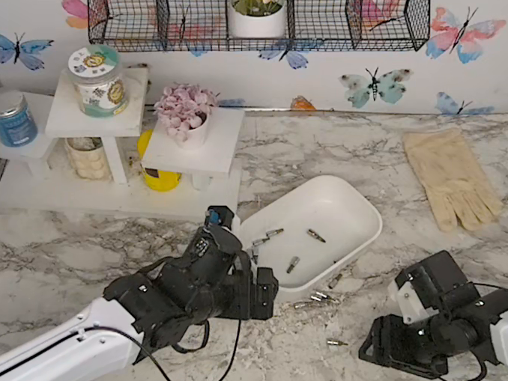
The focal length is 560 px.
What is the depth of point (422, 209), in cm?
107.9
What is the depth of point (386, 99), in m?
1.239
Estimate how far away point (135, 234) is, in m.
1.045
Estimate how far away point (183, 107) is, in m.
0.884
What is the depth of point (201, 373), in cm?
87.9
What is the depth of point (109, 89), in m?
0.868
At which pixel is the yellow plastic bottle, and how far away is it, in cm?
(159, 181), 105.2 cm
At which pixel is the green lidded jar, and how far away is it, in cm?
(101, 87), 85.9 cm
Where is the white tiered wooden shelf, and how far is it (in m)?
(124, 165), 1.070 m
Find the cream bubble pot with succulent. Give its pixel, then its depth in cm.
(88, 156), 105.2 cm
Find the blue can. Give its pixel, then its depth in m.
(14, 123), 0.921 m
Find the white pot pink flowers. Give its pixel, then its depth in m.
(185, 109), 0.885 m
